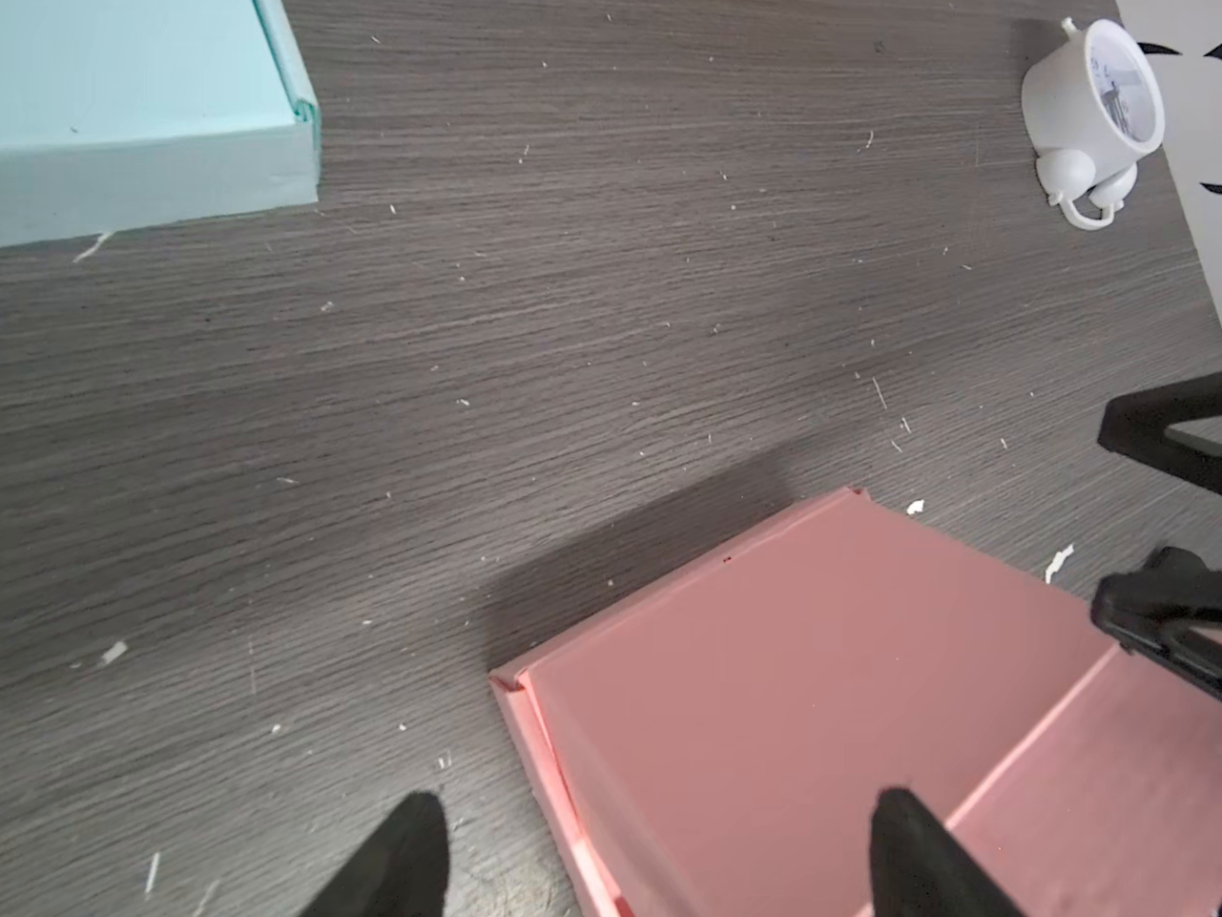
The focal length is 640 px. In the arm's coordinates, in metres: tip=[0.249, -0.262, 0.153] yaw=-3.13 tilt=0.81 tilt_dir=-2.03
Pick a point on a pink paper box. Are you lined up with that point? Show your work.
Pink paper box: at (841, 660)
Where the gripper would land if it went straight down: (466, 720)
Offset right in the image: about 0.086 m
Offset up in the image: about 0.019 m
Image right, in the arm's axes = (cos(yaw), sin(yaw)) = (cos(-3.13), sin(-3.13)) = (-1.000, -0.012)
Image up, in the arm's axes = (-sin(yaw), cos(yaw)) = (0.012, -1.000)
Move = offset right * image right + offset up * image up = 0.086 * (-1.000, -0.012) + 0.019 * (0.012, -1.000) = (-0.086, -0.020) m
New position = tip + move = (0.249, -0.262) + (-0.086, -0.020) = (0.163, -0.282) m
Length of the move = sqrt((-0.086)^2 + (-0.020)^2) = 0.088 m
Lined up (within 0.02 m)? 0.088 >= 0.02, so no
